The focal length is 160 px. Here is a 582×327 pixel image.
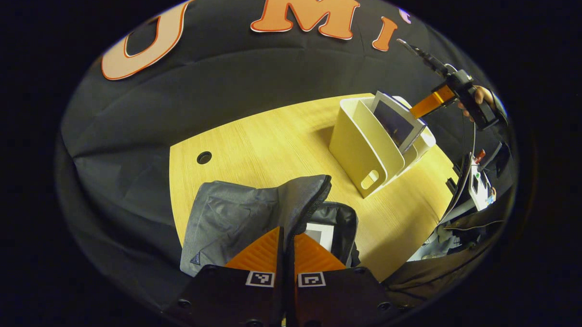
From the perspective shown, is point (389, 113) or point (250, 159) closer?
point (389, 113)

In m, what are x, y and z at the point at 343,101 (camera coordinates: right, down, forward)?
(0.152, -0.203, 0.391)

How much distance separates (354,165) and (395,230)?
26.4 centimetres

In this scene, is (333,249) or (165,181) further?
(165,181)

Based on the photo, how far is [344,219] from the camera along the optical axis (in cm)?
33.1

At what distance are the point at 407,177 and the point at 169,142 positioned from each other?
957 mm

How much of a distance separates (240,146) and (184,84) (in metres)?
0.320

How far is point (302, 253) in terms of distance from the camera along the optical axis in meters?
0.093

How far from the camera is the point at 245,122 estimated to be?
60.2 centimetres

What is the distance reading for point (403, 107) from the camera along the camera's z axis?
1.024 feet

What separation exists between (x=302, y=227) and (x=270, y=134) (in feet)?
1.578

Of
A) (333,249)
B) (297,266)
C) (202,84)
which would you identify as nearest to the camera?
(297,266)

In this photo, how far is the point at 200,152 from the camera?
503 mm

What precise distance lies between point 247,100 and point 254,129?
13.3 cm

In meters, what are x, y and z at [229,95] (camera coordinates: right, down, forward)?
(-0.214, -0.278, 0.465)

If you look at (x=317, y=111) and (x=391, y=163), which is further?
(x=317, y=111)

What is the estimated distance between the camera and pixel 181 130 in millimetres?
480

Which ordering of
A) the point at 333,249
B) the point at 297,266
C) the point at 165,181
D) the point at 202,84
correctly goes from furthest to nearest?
1. the point at 165,181
2. the point at 202,84
3. the point at 333,249
4. the point at 297,266

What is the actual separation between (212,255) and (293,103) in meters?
0.715

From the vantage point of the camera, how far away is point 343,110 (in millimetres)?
375

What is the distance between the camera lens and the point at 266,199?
1.211ft

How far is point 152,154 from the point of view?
477 millimetres

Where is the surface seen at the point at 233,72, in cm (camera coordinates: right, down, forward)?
(-17.8, -33.2, 38.8)
